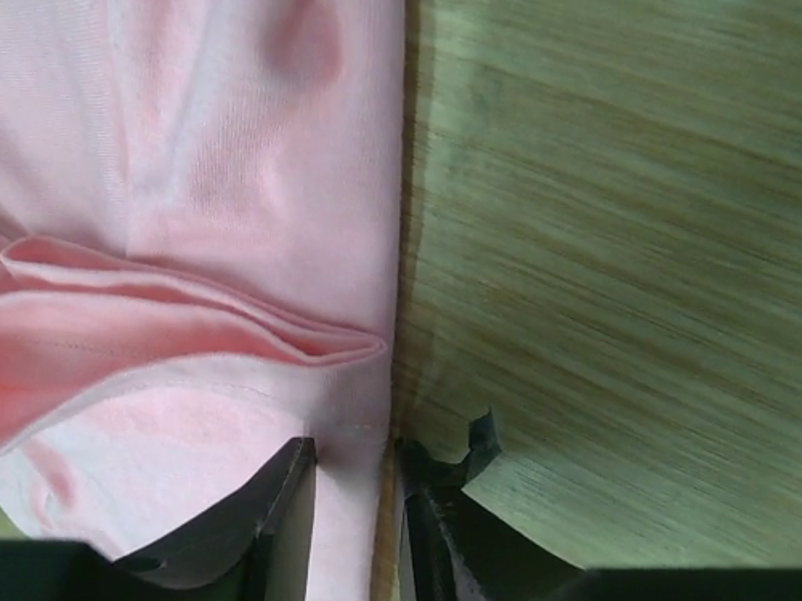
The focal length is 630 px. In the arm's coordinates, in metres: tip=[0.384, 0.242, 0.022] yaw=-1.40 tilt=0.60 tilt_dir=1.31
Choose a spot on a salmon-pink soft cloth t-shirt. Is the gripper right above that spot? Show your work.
Salmon-pink soft cloth t-shirt: pixel (124, 201)
Where the gripper would land: (351, 451)
Gap right in the picture ≈ -0.058 m
Gap up in the picture ≈ 0.051 m
Picture right, in the arm's axes = (cos(yaw), sin(yaw)) = (cos(-1.40), sin(-1.40)) = (0.170, -0.985)
Picture up, in the arm's axes = (-sin(yaw), cos(yaw)) = (0.985, 0.170)
Move = gap right × picture right + gap up × picture up = -0.058 × (0.170, -0.985) + 0.051 × (0.985, 0.170) = (0.040, 0.066) m
New position = tip + move = (0.384, 0.242) + (0.040, 0.066) = (0.424, 0.308) m
Distance to move = √(0.040² + 0.066²) = 0.077 m
Lined up (within 0.02 m)? 0.077 ≥ 0.02, so no
